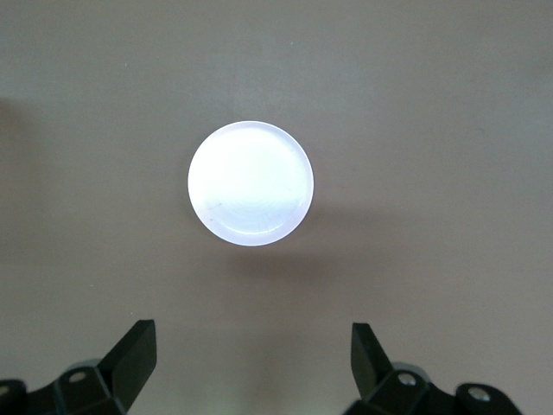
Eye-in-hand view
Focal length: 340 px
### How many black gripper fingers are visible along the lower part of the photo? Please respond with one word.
Two

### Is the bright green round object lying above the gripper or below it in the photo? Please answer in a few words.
Above it, but it is white, not green.

### Depth to the surface at x=295, y=224, please. (in inches)
19.9in.

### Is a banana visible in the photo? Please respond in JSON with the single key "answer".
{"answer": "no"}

### Guess how far the small pale pink plate located at x=251, y=183 is from the lens. (in inches)
19.9in.

### How far from the surface at x=344, y=254 is the small pale pink plate located at x=251, y=183, in inches?
7.3in.

### Distance of the surface at x=304, y=81 from the lens, in inches?
19.0in.

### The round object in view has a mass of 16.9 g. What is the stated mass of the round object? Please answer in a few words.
16.9 g

